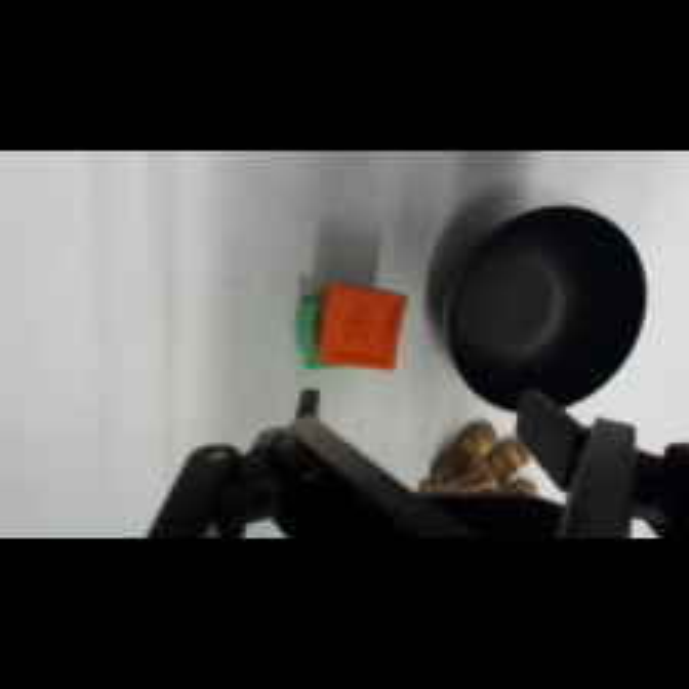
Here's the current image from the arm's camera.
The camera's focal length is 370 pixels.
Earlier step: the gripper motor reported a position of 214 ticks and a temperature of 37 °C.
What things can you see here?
I can see an orange block, a green block, a black bowl, a brown and black striped object and a gripper.
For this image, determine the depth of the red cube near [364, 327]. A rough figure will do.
The image puts the red cube near [364, 327] at a depth of 0.26 m.
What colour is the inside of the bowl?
The inside of the bowl is black.
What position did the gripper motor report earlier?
214 ticks
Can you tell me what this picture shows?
A robot gripper is reaching over a white surface that holds two stacked blocks, a dark bowl and a striped toy-like object.
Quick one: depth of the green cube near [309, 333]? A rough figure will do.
From the lens, the green cube near [309, 333] is about 0.30 m away.
